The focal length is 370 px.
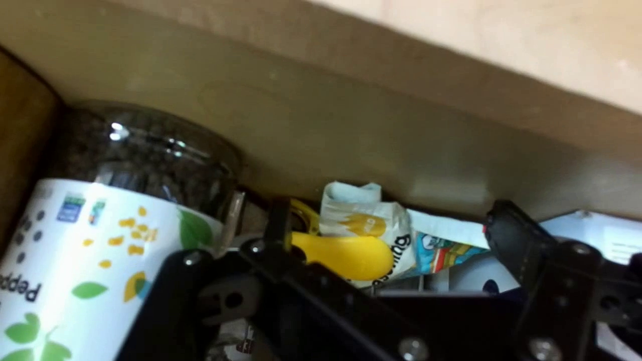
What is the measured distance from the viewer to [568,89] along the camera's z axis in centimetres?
7.5

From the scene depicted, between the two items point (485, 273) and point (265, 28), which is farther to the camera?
point (485, 273)

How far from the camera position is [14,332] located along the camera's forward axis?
91 mm

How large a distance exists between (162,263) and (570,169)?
0.124 metres

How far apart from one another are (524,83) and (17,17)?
0.364 feet

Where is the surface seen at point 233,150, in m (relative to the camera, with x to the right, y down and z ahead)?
(-0.033, -0.011, 0.136)

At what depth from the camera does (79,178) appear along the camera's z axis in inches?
4.09

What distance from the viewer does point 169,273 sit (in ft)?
0.332

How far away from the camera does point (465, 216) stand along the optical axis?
182 mm

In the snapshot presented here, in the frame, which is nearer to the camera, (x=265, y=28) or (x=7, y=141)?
(x=265, y=28)

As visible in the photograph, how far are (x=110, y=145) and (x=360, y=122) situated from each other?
0.073m

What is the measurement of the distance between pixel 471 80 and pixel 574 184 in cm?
7.4

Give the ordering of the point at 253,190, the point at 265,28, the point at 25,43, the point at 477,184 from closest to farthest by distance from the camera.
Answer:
the point at 265,28 → the point at 25,43 → the point at 477,184 → the point at 253,190

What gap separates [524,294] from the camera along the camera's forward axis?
0.173 meters

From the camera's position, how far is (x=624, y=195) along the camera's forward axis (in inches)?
4.97

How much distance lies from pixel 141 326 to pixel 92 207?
38mm

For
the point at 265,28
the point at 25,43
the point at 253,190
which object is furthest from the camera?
the point at 253,190

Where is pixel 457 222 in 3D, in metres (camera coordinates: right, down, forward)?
(0.062, 0.019, 0.169)

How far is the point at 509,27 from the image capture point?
7.4 cm

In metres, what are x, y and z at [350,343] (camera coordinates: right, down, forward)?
(0.006, 0.033, 0.076)

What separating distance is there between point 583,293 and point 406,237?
3.47 inches

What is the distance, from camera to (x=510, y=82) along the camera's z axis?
7.5cm

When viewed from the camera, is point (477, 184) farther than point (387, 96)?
Yes
